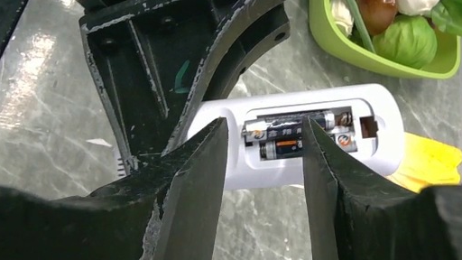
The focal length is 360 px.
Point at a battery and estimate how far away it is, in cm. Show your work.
Location: (270, 127)
Edges: (242, 132), (351, 117)
Apparent size = sqrt((351 - 242)^2 + (132 - 117)^2) = 110 px
Actual size: about 5.2 cm
Distance from the camera = focal length * actual size / apparent size = 360 * 5.2 / 110 = 17.0 cm
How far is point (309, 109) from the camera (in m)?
0.170
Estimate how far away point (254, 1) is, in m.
0.167
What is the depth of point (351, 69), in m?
0.576
